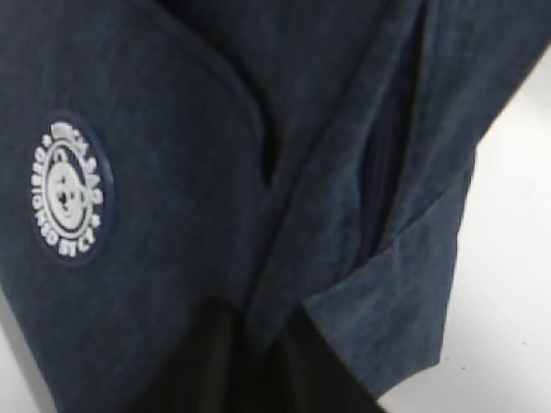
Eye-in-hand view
### What distance is there between the surface at (x=206, y=285) and the surface at (x=540, y=309)? Reply in plain English.
Around 20 centimeters, point to point.

### What distance is there between the surface at (x=29, y=412) and the surface at (x=448, y=327)? Reply in plain English.
Around 15 centimeters, point to point.

### What distance is there between the surface at (x=504, y=210) and the surface at (x=536, y=406)? Reply in plain English.
Around 10 centimeters, point to point.

### Depth check: is the surface at (x=448, y=327) in front of the surface at (x=206, y=285) from the camera's point of view?
No

### please estimate depth for the surface at (x=29, y=412)
Reply in plain English.
It's about 18 centimeters away.

### What depth does the camera see the surface at (x=504, y=210) at? Reply in plain English.
About 31 centimeters from the camera.

